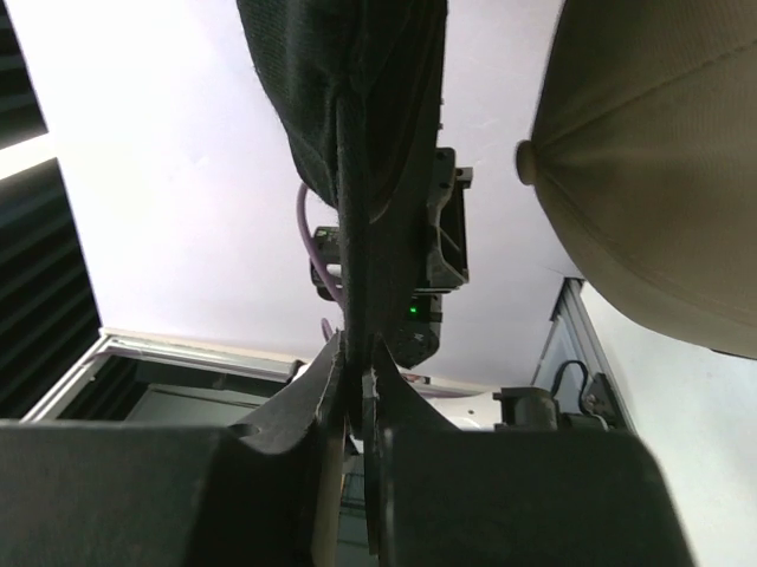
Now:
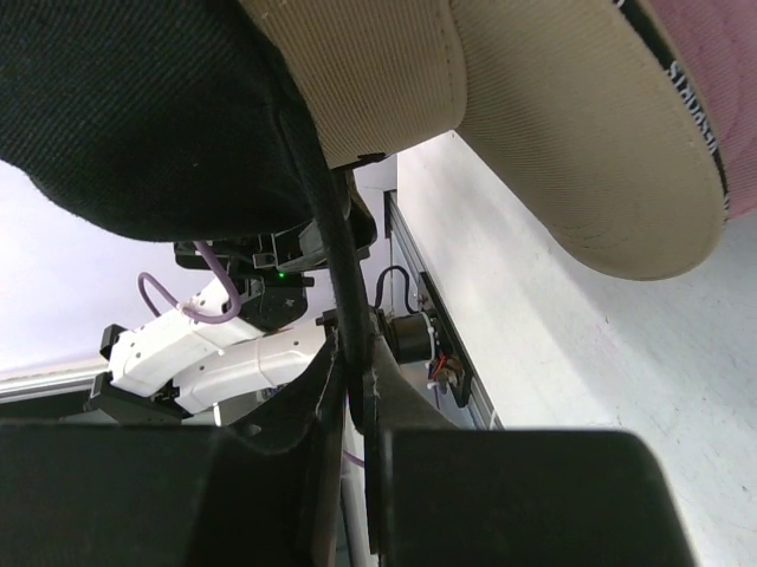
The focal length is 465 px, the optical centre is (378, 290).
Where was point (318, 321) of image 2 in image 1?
[496, 396]
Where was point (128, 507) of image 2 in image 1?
on the gripper
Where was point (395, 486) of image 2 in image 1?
on the gripper
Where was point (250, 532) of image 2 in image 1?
on the gripper
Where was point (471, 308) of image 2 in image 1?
[679, 439]
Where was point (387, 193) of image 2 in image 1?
[567, 279]
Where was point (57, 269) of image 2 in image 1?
[253, 266]
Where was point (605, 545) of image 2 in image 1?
on the gripper
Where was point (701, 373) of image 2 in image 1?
out of view
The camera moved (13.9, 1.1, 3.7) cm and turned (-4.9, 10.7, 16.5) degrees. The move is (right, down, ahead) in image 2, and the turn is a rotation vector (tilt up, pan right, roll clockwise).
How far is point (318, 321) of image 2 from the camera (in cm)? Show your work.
Match in image 1: (496, 396)
Lens distortion: small
Corrected for the turn = (496, 396) rotated by (4.9, -10.7, -16.5) degrees = (425, 329)
Shift in x = 425 - 318 = 107 px
Pixels from centre = 425 - 378 = 47 px
Depth = (focal length · move right - pixels from centre · move ahead) / shift = (465 · 13.9 - 47 · 3.7) / 107 = (6463.5 - 173.9) / 107 = 6289.6 / 107 = 58.8 cm
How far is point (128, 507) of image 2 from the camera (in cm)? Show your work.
Match in image 1: it moves with the camera, so can't triangulate
Depth ≈ 3.0 cm
